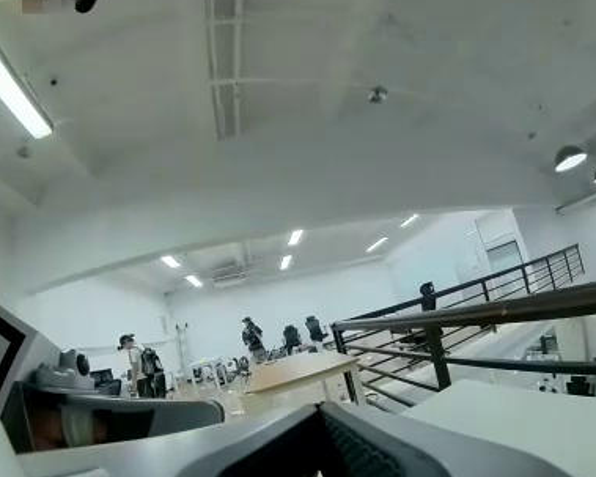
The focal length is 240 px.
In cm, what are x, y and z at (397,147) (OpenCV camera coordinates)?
(141.7, -138.9, 328.2)

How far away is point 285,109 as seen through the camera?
2864mm

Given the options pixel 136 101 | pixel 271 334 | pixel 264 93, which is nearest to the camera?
pixel 136 101

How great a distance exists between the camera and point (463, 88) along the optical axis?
2.78m

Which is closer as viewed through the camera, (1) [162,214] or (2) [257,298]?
(1) [162,214]

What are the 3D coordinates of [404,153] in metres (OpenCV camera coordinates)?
(1.546, -1.312, 3.291)

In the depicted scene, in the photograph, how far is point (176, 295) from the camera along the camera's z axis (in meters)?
5.39

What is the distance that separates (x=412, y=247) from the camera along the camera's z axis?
5.93 m

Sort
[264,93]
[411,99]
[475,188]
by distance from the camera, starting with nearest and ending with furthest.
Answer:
[264,93], [411,99], [475,188]

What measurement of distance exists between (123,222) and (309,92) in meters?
2.54

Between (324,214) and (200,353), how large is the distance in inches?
183.91

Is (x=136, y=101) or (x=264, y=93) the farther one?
(x=264, y=93)

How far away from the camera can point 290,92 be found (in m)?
2.64

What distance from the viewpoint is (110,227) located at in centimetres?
230.9

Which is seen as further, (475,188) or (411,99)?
(475,188)

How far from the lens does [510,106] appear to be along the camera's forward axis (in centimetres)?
300.2

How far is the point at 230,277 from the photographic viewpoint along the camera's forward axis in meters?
5.56

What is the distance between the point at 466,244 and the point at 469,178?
104.10 inches

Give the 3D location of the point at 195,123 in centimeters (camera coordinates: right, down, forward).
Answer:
(-116.9, -133.8, 259.6)

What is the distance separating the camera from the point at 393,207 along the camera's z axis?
119.53 inches

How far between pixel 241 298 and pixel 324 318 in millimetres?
2168

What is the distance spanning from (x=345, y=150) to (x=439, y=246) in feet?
14.60

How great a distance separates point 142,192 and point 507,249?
22.916 feet
